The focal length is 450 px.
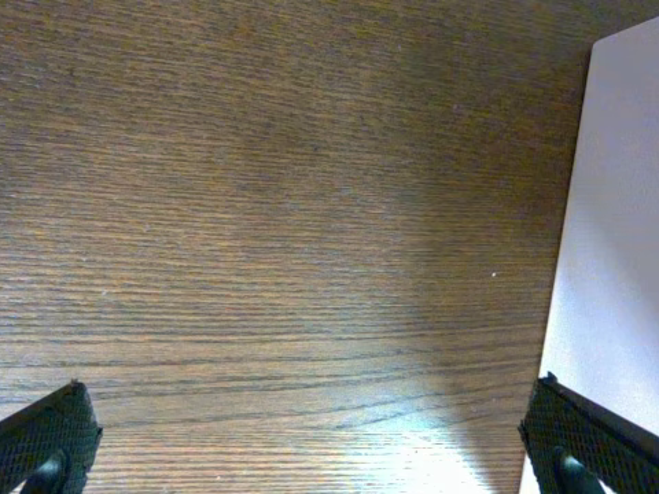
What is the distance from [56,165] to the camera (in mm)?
131

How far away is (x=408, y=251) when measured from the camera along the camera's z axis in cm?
15.9

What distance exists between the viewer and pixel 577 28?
163 millimetres

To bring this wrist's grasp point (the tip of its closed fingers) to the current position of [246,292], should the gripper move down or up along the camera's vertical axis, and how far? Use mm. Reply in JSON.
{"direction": "up", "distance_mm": 19}

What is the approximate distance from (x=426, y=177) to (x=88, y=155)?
0.11 metres

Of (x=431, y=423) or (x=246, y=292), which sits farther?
(x=431, y=423)

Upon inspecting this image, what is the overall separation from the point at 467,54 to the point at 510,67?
1.7 centimetres

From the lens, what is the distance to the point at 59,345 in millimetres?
137

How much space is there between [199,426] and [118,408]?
27mm

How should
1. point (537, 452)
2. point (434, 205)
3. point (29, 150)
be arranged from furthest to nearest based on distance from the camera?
point (434, 205) → point (29, 150) → point (537, 452)

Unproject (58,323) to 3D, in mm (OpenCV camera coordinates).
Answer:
(-85, 24, 137)

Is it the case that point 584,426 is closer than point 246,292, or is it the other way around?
point 584,426

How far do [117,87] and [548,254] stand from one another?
161 mm

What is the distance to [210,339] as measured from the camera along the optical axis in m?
0.15

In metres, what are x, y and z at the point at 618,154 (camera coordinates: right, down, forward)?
(0.094, -0.030, 0.147)

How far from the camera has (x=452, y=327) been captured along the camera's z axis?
166 millimetres

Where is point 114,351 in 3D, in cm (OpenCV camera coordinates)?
(-7.0, 3.4, 14.1)

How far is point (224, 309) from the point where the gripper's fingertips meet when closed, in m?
0.06

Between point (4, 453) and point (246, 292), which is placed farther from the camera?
point (246, 292)

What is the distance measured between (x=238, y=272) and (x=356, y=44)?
84 mm

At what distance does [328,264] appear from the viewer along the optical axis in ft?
0.50

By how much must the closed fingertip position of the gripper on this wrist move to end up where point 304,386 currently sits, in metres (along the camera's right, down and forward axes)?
(-0.005, 0.015, 0.061)

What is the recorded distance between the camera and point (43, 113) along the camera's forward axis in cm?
12.9

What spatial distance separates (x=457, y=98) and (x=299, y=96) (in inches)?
2.18

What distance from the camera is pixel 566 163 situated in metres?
0.17

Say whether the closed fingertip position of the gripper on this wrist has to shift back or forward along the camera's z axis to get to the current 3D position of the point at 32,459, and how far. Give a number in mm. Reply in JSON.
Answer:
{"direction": "back", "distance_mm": 22}

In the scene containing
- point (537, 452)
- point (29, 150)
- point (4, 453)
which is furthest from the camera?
point (29, 150)
